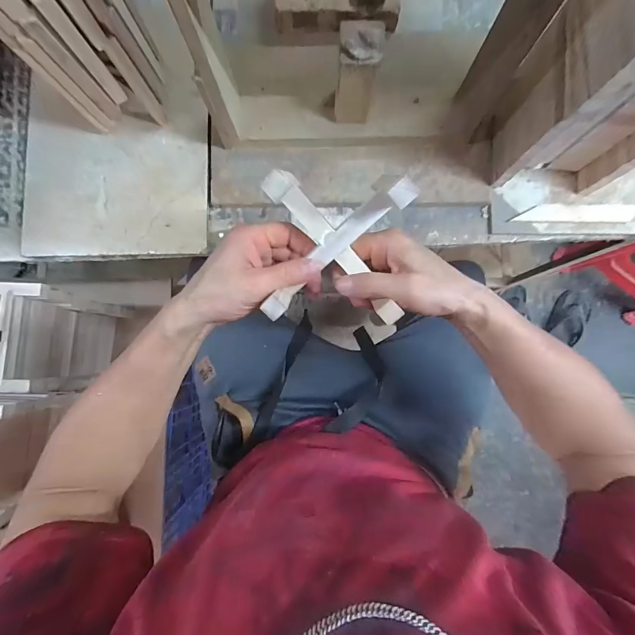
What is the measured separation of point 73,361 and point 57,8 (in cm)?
52.1

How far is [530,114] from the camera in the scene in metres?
0.44

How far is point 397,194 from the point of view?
0.809 ft

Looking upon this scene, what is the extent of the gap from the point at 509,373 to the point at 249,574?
29.5 centimetres

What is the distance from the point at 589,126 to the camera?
43.7 cm

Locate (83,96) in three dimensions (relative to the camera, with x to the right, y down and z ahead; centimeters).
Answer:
(-31.6, -30.0, 44.7)

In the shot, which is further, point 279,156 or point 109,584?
point 279,156

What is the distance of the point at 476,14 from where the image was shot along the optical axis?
573mm

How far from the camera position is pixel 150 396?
0.32 metres

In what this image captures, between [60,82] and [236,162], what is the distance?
0.23m

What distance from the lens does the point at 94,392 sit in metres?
0.31

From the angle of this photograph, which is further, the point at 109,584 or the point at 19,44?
the point at 19,44

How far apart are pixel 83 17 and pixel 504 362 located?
58.6cm

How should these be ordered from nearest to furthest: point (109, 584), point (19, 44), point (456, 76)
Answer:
point (109, 584), point (19, 44), point (456, 76)

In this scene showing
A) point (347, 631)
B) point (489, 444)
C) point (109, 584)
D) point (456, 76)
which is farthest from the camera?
point (489, 444)

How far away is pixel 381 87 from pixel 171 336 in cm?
49.1

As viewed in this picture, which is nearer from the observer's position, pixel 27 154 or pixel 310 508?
pixel 310 508

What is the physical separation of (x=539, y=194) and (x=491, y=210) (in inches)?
2.90

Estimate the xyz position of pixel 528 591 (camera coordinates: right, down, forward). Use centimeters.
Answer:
(12.5, 16.2, 19.5)

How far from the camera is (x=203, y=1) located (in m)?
0.56

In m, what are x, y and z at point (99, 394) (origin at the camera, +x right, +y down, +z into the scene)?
(-0.201, 0.072, 0.306)

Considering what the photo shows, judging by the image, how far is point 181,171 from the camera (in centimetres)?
53.9

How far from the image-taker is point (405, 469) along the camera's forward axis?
1.193 ft
